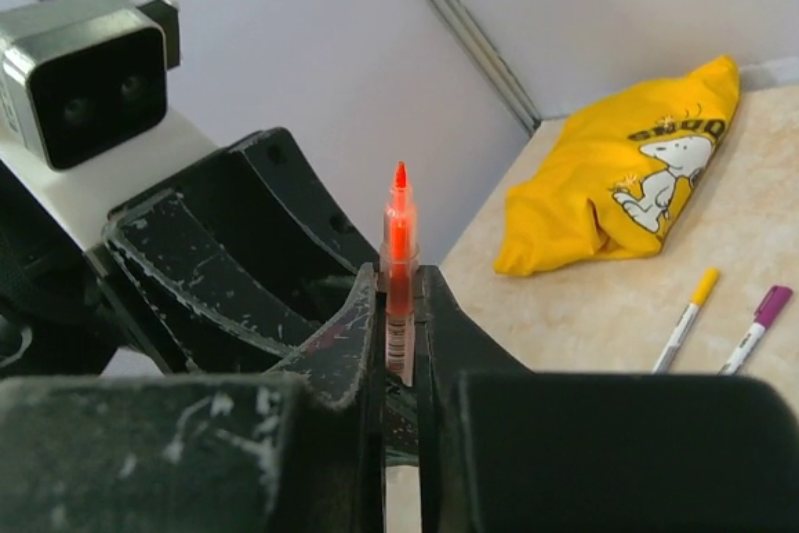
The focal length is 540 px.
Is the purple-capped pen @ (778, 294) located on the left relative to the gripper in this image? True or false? false
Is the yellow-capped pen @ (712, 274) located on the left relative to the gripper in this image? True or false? false
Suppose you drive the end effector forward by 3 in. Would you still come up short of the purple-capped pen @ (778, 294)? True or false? true
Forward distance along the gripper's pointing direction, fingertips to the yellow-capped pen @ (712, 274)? 0.194 m
